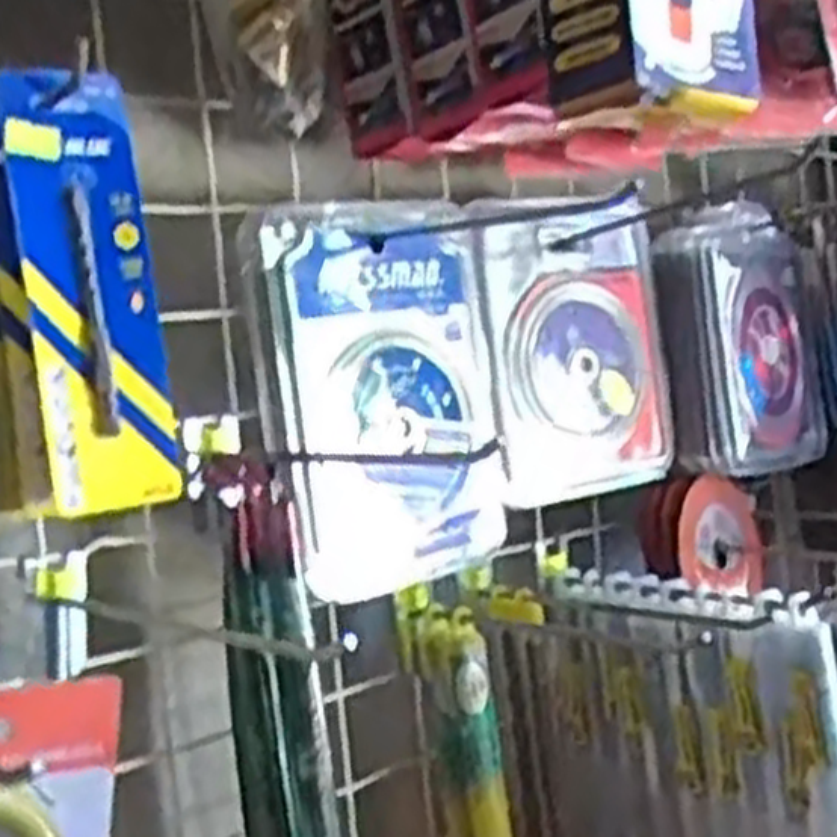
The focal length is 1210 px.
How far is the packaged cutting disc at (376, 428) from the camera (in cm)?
62.9
